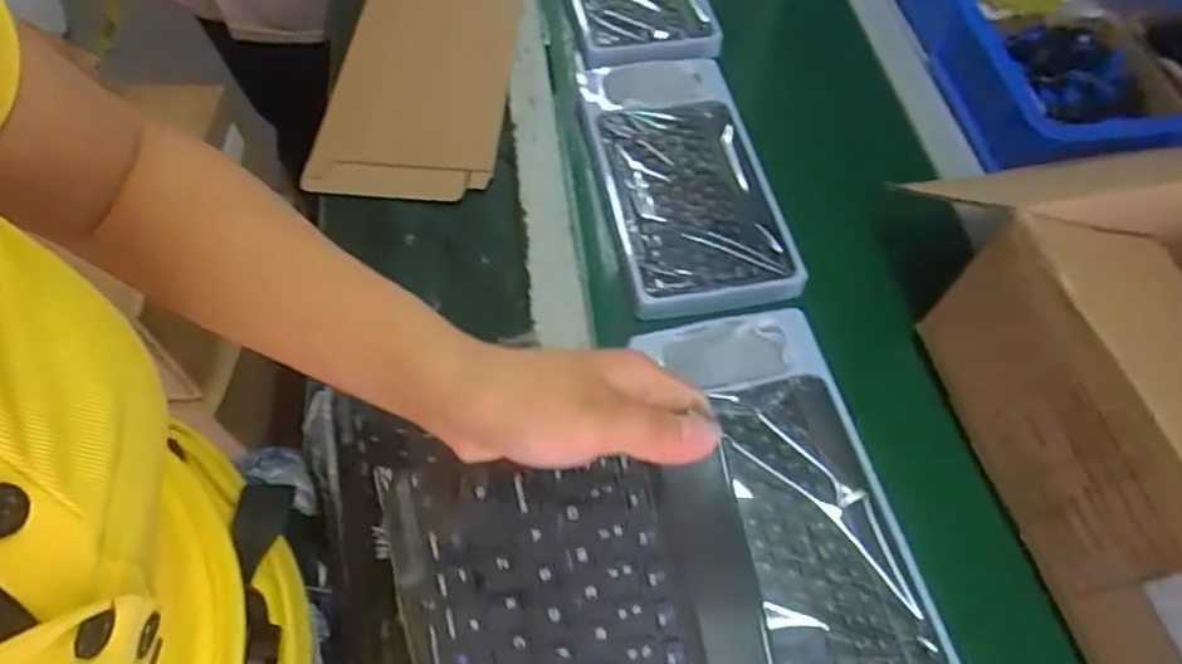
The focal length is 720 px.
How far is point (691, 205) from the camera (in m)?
0.74
